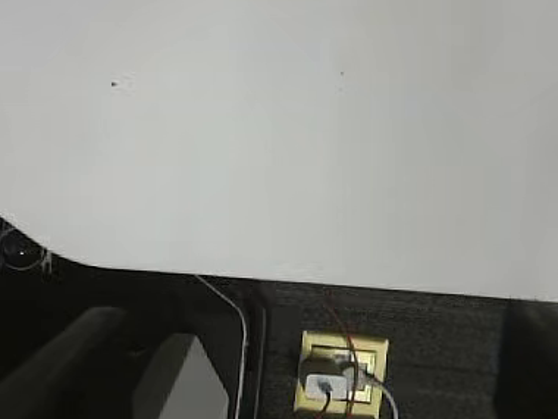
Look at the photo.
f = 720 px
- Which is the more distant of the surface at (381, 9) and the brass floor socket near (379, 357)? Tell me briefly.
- The brass floor socket near (379, 357) is the more distant one.
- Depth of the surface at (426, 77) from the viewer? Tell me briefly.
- Roughly 26.1 centimeters.
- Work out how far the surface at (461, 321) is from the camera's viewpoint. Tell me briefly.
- It's 127.1 centimeters away.
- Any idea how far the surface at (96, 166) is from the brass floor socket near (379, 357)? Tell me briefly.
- They're about 108.3 centimeters apart.
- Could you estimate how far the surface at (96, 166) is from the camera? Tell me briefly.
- The surface at (96, 166) sits about 27.0 centimeters away.
